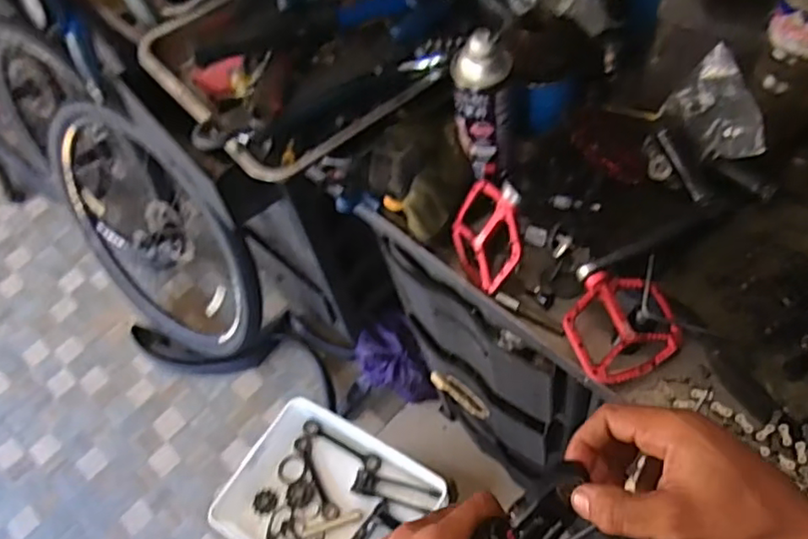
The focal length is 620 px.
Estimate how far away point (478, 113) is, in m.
0.662
